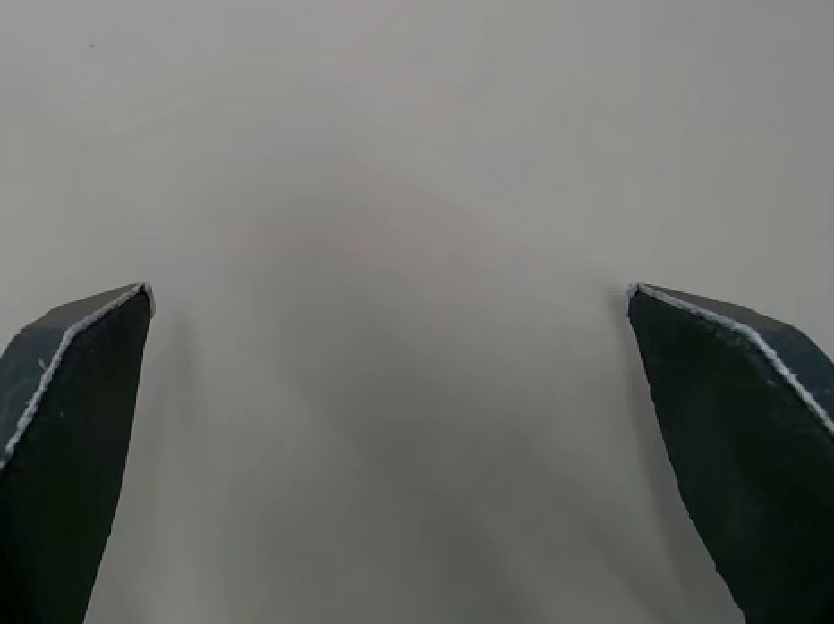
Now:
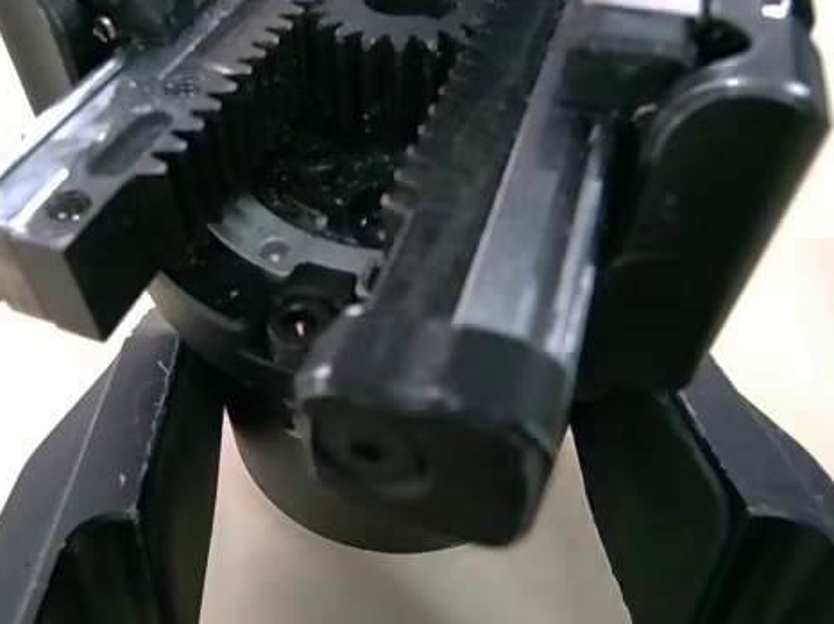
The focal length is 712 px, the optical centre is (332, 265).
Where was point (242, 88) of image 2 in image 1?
moved
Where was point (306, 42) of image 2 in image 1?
out of view
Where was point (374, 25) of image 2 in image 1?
out of view
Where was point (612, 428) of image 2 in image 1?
on the gripper
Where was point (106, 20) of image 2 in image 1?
out of view
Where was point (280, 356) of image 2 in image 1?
out of view
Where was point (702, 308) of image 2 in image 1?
out of view
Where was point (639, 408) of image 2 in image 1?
on the gripper
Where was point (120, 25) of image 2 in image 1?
out of view
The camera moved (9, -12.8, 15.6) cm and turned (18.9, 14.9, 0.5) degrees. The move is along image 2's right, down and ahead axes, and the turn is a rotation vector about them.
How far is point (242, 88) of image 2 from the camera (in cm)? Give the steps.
In image 1: it moved, so can't triangulate
Estimated depth ≈ 5.8 cm
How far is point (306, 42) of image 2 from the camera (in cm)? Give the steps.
In image 1: out of view, so can't triangulate
Estimated depth ≈ 6.5 cm
